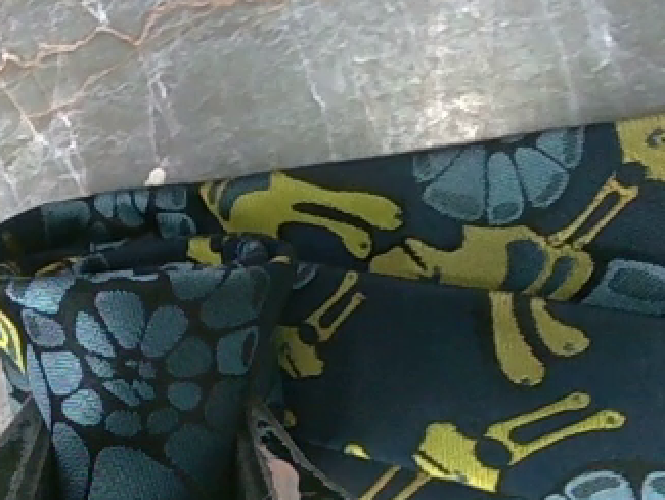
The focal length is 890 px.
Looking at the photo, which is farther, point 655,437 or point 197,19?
point 197,19

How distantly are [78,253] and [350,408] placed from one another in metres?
0.06

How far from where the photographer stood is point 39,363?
0.357 feet

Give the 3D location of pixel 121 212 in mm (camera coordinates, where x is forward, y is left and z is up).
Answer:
(161, 39, 7)

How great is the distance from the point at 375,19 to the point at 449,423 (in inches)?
2.64

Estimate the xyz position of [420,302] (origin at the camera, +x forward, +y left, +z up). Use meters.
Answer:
(0.149, -0.013, -0.009)

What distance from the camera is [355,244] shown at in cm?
15.5

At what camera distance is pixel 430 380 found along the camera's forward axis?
149 millimetres

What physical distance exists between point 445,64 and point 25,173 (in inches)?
3.59

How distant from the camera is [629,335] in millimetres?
137

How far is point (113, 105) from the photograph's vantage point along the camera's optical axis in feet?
0.57

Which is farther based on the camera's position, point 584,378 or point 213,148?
point 213,148

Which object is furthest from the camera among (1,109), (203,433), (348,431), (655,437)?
(1,109)

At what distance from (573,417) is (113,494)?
0.07 meters

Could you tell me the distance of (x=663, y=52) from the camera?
139mm

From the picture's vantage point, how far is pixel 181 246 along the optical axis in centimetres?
16.0

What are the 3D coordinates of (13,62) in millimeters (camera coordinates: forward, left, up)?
(180, 67, 40)

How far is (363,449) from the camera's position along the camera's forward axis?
15.7 cm

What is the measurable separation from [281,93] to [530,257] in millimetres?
51

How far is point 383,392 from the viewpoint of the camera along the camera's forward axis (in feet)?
0.50

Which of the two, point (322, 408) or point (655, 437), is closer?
point (655, 437)

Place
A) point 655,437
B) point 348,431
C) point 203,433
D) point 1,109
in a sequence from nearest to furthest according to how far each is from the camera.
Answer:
point 203,433, point 655,437, point 348,431, point 1,109

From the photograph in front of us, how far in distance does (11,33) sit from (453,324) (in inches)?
4.22
